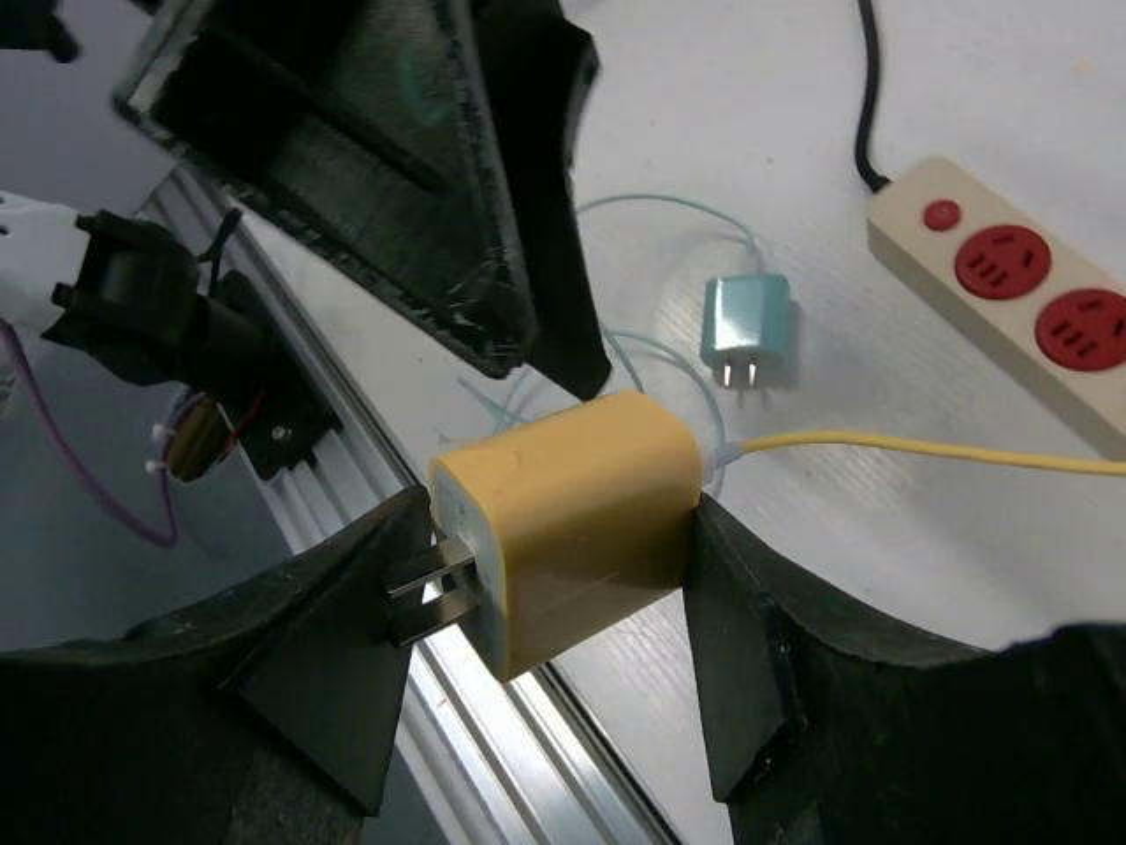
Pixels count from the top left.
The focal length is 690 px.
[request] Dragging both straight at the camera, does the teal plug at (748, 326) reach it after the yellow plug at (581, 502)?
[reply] Yes.
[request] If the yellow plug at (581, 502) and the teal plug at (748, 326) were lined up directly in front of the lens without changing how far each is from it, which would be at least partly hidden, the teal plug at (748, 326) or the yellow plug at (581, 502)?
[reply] The teal plug.
